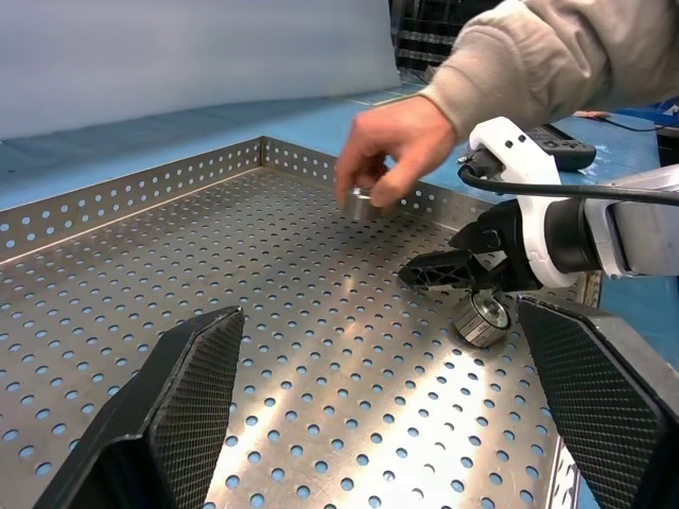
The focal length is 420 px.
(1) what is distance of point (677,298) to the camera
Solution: About 37.6 centimetres.
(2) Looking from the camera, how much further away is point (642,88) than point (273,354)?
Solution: It's 9.4 centimetres deeper.
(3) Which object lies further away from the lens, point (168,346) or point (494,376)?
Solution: Point (494,376) is deeper.
